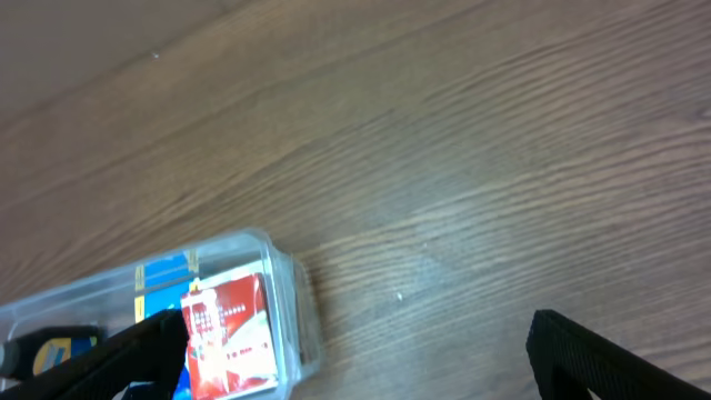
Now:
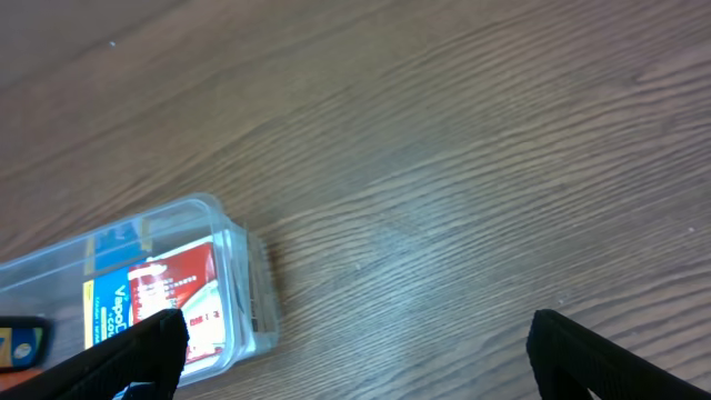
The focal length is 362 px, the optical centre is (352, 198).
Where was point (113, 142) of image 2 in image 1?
[158, 156]
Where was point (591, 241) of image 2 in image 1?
[644, 287]
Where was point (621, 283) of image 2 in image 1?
[676, 334]
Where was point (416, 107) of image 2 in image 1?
[461, 134]
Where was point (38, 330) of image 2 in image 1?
[93, 339]
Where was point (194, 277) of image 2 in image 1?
[244, 307]
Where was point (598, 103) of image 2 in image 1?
[657, 139]
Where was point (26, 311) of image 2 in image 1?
[80, 320]
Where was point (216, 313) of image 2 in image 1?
[265, 344]
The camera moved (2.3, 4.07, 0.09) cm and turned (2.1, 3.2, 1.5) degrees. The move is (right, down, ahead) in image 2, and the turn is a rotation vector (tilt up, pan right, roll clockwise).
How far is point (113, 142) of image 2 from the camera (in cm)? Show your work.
Match in image 1: (158, 156)
Lens distortion: small
Corrected for the turn = (158, 156) rotated by (-2.1, -3.2, -1.5) degrees = (131, 174)
Shift in y = 174 − 142 = 32 px
Pixels from centre = 174 − 198 = -24 px
Depth = (focal length × move down − pixels from centre × move ahead) ÷ shift = (362 × 4.07 − (-24) × 0.09) ÷ 32 = (1473.34 − (-2.16)) ÷ 32 = 1475.5 ÷ 32 = 46.1 cm
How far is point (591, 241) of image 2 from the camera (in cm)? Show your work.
Match in image 1: (644, 287)
Lens distortion: small
Corrected for the turn = (644, 287) rotated by (-2.1, -3.2, -1.5) degrees = (617, 290)
Shift in y = 290 − 241 = 49 px
Pixels from centre = 290 − 198 = 92 px
Depth = (focal length × move down − pixels from centre × move ahead) ÷ shift = (362 × 4.07 − 92 × 0.09) ÷ 49 = (1473.34 − 8.28) ÷ 49 = 1465.06 ÷ 49 = 29.9 cm
